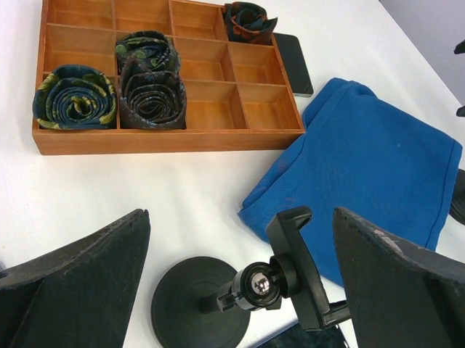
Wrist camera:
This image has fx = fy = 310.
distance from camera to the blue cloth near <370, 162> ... 49 centimeters
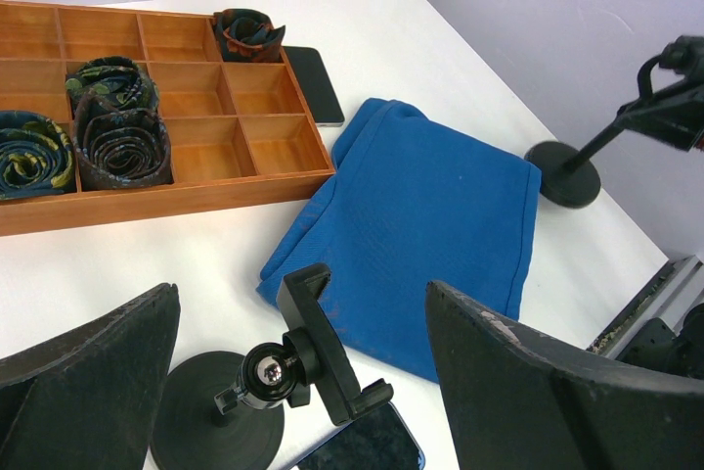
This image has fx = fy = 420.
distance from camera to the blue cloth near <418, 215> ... 49 centimeters
